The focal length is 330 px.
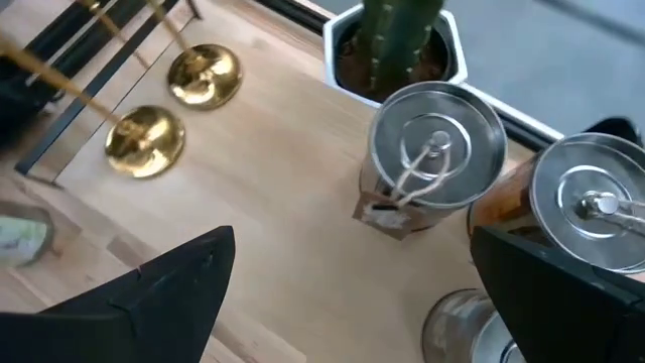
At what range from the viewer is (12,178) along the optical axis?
43.6cm

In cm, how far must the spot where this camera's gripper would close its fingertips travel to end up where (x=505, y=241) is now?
4.3

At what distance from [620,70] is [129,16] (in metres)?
1.875

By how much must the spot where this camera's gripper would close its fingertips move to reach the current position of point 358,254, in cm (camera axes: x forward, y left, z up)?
(14.3, -1.2, -3.7)

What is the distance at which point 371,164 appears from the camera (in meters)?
0.178

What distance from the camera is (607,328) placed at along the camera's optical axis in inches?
2.44

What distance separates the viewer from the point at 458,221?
0.844 feet

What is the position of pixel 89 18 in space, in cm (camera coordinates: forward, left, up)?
(50.0, 37.1, 25.3)

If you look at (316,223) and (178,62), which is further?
(178,62)

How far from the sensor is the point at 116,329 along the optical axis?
0.054m

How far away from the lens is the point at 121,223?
26.4 cm

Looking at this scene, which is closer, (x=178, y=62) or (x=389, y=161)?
(x=389, y=161)

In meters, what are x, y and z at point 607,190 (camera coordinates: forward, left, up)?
(0.174, -0.150, -0.004)

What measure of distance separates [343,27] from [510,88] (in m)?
1.370

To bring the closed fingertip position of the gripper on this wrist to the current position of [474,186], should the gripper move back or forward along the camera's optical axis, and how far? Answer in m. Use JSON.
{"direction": "forward", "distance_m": 0.063}

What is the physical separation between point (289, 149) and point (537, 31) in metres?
1.728

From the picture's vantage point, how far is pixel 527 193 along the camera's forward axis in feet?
0.566

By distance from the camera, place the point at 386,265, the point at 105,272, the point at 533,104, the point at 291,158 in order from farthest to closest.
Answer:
the point at 533,104, the point at 105,272, the point at 291,158, the point at 386,265

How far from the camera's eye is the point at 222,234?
0.317 ft

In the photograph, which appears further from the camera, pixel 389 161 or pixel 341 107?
pixel 341 107

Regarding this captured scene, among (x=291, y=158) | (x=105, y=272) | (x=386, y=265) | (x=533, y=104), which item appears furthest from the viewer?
(x=533, y=104)

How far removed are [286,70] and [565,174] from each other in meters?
0.232

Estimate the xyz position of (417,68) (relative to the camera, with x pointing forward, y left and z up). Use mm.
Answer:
(328, -89, 115)

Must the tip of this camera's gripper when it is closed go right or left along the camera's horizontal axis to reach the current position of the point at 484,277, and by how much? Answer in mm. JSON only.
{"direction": "right", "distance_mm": 37}

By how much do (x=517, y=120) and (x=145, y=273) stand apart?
0.474m

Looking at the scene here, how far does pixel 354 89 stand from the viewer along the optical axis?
0.318 metres

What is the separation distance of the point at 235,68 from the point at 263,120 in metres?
0.058
